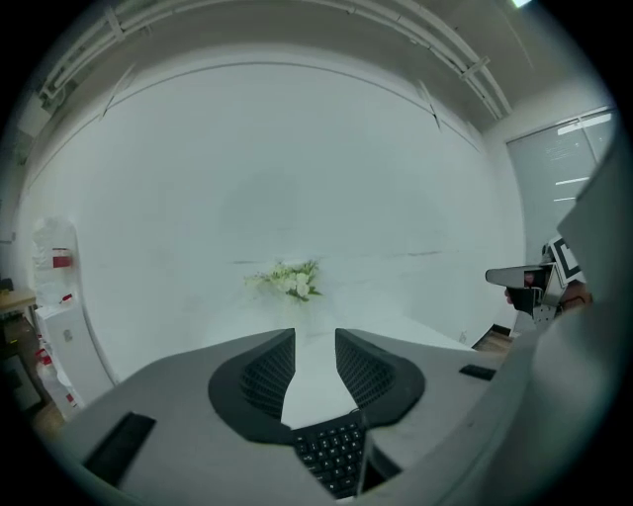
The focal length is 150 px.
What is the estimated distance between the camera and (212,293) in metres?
0.469

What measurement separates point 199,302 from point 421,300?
1.029m

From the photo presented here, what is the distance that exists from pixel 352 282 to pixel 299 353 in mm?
332

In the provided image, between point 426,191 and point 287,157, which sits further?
point 426,191

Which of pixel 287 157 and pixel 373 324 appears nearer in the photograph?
pixel 287 157

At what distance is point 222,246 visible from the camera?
0.476 metres

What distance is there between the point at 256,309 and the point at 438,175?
1233 mm

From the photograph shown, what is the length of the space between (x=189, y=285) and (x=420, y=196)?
3.734ft

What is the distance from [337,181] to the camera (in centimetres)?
56.7

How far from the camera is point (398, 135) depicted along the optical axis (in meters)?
0.650

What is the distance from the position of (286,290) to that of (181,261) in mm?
418

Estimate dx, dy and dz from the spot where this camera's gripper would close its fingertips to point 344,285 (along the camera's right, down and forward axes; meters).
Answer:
(0.101, 0.075, 0.469)

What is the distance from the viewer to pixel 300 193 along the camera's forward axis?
1.751ft

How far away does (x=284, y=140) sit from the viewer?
0.514 meters

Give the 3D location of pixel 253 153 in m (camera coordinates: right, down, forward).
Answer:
(-0.245, -0.384, 0.489)

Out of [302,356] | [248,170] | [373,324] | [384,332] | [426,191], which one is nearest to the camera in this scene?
[302,356]

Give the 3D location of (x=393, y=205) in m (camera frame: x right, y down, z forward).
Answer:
(0.352, -0.222, 0.632)

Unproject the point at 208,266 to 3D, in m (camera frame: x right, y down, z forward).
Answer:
(-0.390, 0.049, 0.465)

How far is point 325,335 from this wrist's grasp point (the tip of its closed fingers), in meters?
0.521

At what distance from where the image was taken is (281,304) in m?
0.523

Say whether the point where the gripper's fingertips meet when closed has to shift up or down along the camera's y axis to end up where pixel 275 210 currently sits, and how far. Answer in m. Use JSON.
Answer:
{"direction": "up", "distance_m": 0.208}

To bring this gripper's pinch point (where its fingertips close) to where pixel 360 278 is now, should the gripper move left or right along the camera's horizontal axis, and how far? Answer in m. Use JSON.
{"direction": "right", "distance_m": 0.170}

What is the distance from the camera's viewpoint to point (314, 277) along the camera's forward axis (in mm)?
550

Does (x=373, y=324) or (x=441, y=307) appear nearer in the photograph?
(x=373, y=324)

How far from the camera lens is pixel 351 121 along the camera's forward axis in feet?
1.913

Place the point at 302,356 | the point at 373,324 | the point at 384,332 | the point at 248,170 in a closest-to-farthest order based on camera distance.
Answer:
the point at 302,356 < the point at 248,170 < the point at 384,332 < the point at 373,324

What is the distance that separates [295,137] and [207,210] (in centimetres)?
45.1
